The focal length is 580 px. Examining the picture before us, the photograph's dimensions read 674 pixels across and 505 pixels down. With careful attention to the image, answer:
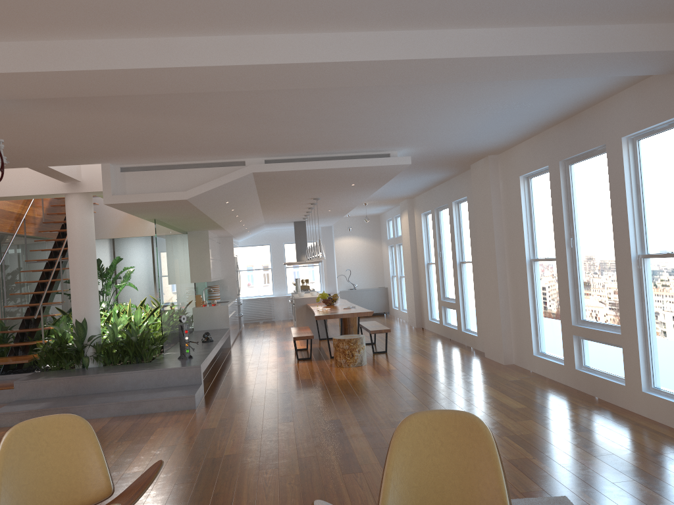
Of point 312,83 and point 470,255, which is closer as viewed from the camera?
point 312,83

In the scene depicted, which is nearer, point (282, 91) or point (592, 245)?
point (282, 91)

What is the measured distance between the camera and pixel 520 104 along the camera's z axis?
5.05 meters

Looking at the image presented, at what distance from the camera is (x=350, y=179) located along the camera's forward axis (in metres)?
7.52

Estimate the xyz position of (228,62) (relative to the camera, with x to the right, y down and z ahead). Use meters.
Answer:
(-0.62, -1.10, 3.36)

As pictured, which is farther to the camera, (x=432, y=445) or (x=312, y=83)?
(x=312, y=83)

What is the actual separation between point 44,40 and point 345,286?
13049 millimetres

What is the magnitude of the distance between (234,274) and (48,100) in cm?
977

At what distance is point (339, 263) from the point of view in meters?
16.0

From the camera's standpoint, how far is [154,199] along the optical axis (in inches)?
250

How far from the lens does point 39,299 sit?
8721 millimetres

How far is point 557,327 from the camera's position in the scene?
641 centimetres

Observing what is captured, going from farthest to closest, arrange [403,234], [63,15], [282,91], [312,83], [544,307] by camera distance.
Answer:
[403,234] > [544,307] > [282,91] > [312,83] > [63,15]

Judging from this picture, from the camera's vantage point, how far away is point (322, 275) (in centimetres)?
1648

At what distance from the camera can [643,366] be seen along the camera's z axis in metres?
4.85

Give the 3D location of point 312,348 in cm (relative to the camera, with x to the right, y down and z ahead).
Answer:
(-42, 169, 1028)

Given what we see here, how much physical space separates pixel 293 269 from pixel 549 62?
13.2 m

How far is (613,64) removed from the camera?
384cm

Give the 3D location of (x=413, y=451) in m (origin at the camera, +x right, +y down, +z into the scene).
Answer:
(0.34, 0.88, 2.59)

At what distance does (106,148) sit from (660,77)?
479 cm

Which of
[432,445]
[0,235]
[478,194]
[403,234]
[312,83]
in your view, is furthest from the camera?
[403,234]

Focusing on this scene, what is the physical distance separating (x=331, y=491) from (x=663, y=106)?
12.0ft

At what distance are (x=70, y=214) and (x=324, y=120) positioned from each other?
403 cm
